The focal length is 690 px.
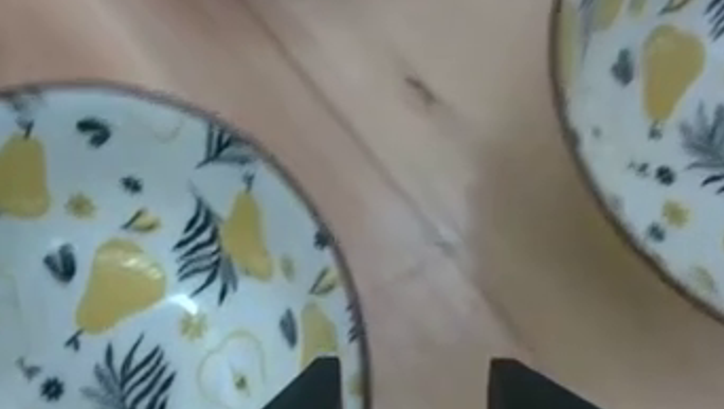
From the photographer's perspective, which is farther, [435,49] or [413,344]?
[435,49]

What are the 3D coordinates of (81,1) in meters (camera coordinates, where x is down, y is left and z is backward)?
(-0.059, 0.083, -0.205)

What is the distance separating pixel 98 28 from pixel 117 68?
0.049 ft

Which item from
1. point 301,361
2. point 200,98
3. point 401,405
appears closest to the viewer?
point 301,361

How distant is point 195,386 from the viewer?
0.161m

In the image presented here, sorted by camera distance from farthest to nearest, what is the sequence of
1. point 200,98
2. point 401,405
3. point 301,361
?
1. point 200,98
2. point 401,405
3. point 301,361

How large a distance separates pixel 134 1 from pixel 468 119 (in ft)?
0.340

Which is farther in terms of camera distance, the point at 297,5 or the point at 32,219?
the point at 297,5

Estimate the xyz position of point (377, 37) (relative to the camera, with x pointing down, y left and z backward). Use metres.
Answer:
(-0.048, -0.004, -0.202)

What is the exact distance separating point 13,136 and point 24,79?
65 mm

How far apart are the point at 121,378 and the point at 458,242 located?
91 mm

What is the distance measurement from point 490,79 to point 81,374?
133 millimetres

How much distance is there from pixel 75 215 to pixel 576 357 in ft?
0.413

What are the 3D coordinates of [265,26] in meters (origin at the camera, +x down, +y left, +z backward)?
(-0.051, 0.028, -0.203)

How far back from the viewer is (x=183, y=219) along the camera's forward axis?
15.6 centimetres

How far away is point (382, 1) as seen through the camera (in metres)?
0.207

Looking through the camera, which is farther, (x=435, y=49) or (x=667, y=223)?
(x=435, y=49)

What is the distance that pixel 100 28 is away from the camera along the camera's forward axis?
20.2 cm

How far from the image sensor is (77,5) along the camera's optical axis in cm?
20.5

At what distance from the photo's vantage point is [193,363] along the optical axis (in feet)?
0.533

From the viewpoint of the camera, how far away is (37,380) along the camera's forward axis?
0.159 meters

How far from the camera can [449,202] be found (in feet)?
0.605

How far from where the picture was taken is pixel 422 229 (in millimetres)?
181
